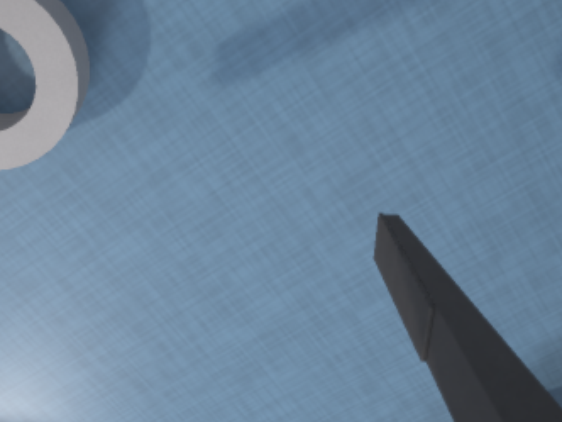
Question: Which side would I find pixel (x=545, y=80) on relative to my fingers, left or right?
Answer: right

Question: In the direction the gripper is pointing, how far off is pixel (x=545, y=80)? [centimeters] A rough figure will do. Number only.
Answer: 6

